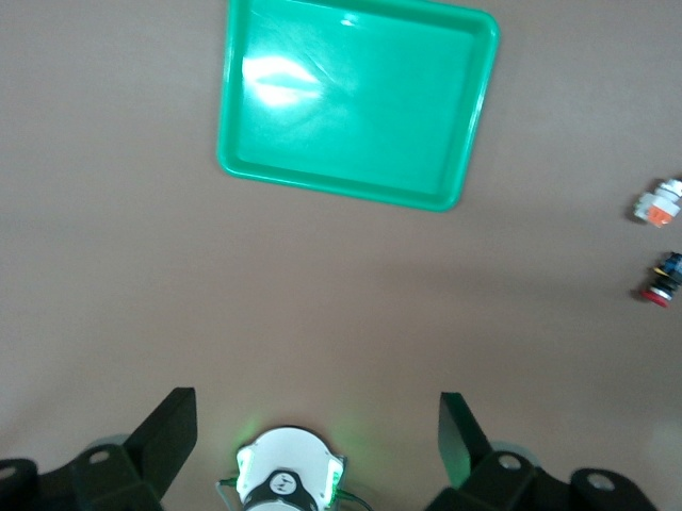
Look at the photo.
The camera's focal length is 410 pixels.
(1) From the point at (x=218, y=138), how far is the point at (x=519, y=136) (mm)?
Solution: Roughly 413 mm
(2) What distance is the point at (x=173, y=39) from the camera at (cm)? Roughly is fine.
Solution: Roughly 54 cm
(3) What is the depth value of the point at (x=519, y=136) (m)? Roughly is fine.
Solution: Roughly 0.57 m
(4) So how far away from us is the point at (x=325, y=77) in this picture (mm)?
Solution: Roughly 551 mm
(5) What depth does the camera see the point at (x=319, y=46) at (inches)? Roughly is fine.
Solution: Roughly 21 in
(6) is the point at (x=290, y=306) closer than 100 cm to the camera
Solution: Yes
